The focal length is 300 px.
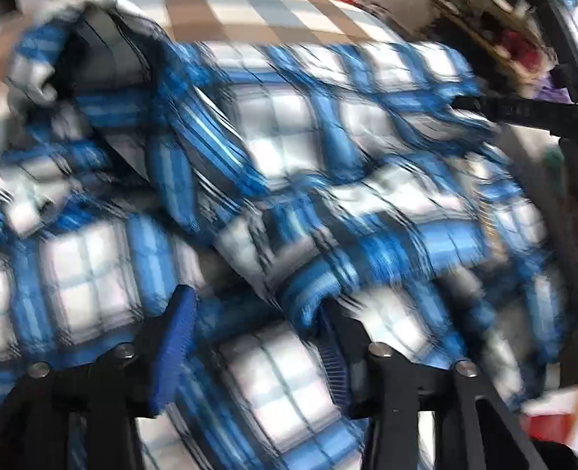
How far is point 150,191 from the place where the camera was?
0.171 meters

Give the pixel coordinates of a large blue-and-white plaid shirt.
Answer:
[281, 158]

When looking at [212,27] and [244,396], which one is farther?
[212,27]

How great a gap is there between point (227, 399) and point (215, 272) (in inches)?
2.81

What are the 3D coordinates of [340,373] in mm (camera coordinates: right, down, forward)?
(15, 39, 78)

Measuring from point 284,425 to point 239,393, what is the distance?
0.032 metres

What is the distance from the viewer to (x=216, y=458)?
12.2 cm

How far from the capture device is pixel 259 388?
0.147 m

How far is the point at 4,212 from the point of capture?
0.416ft

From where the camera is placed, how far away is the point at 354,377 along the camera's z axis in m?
0.072

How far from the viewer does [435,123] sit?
242 millimetres

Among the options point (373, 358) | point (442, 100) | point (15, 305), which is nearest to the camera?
point (373, 358)

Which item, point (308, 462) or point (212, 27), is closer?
point (308, 462)

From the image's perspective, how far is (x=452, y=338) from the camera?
7.91 inches

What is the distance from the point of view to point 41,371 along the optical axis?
5.6 centimetres

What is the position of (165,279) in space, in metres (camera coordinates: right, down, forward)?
(-0.067, 0.025, 0.154)

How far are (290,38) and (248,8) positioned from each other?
3.54 inches

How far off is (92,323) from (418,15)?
198.4cm
